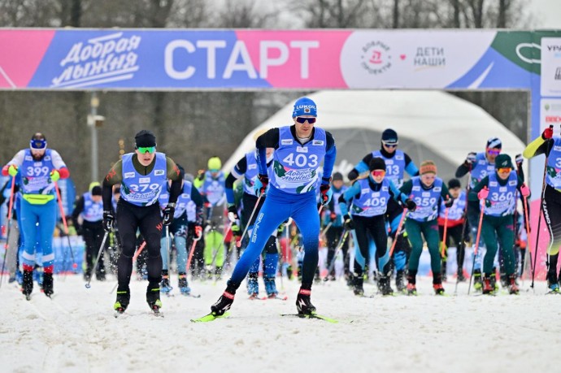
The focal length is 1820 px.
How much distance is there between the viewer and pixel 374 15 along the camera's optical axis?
72.7 m

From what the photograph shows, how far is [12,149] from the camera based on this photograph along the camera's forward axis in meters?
60.1

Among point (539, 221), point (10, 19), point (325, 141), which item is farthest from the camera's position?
point (10, 19)

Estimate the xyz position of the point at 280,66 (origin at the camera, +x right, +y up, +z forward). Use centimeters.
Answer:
(1, 195, 2937)

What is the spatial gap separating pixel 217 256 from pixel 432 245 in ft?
26.6

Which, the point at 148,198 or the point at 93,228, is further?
the point at 93,228

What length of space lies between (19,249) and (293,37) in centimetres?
591

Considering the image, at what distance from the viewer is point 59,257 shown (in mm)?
33344

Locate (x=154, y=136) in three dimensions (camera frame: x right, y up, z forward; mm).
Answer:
(-1179, 462, 16937)

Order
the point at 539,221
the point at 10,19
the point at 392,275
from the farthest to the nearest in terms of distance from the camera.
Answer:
the point at 10,19 → the point at 392,275 → the point at 539,221

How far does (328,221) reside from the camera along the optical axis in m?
29.4

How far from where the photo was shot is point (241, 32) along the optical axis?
1159 inches

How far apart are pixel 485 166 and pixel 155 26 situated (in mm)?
41063

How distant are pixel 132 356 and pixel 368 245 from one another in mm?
11178

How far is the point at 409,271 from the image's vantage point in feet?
73.1

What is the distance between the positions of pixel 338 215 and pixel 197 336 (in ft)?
52.3

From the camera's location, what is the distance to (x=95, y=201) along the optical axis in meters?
30.8

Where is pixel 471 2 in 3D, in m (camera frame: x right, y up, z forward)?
(6.94, 6.69, 66.12)

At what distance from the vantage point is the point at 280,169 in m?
15.2

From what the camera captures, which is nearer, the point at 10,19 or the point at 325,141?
the point at 325,141

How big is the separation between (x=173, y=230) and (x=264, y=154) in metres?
8.66

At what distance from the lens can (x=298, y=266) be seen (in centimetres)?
2711

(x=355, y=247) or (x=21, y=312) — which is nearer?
(x=21, y=312)
